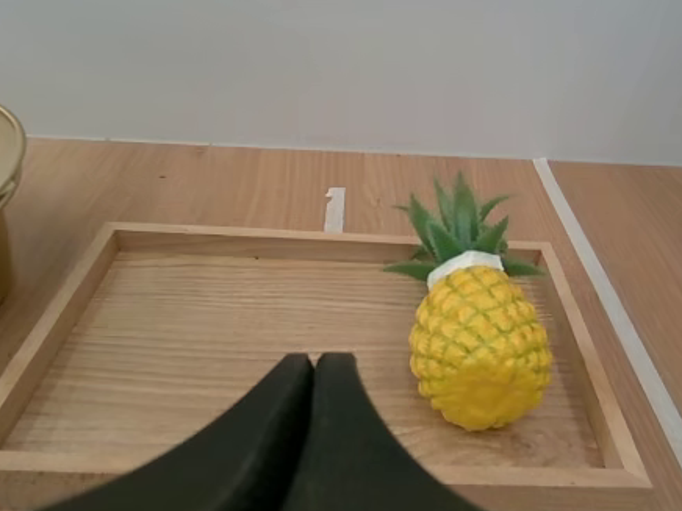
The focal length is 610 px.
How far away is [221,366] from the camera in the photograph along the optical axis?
0.294m

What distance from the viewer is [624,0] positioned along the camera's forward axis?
409mm

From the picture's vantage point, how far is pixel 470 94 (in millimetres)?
460

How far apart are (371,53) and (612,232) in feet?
0.709

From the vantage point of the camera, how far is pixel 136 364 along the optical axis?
0.965 feet

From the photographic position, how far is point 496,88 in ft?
1.493

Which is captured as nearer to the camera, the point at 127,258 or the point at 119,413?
the point at 119,413

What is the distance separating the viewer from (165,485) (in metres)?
0.066

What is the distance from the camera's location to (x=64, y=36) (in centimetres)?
44.7

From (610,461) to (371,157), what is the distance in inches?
12.04

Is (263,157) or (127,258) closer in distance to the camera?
(127,258)

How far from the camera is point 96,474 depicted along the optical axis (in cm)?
23.2

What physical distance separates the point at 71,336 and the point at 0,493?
0.083 meters

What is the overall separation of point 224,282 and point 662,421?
0.233m

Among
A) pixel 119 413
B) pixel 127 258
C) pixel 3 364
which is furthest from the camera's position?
pixel 127 258

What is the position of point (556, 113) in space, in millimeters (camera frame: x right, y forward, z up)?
(171, 466, 114)

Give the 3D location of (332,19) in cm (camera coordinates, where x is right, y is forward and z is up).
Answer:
(-0.6, 42.9, 17.1)

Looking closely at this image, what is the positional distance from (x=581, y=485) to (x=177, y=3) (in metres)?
0.393

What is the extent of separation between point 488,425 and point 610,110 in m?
0.319

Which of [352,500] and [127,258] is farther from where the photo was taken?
[127,258]

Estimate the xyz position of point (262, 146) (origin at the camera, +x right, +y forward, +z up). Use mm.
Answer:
(-64, 495, 90)

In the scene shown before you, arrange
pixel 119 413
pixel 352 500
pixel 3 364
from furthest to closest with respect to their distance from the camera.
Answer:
pixel 3 364, pixel 119 413, pixel 352 500

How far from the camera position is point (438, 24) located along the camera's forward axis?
42.7 cm
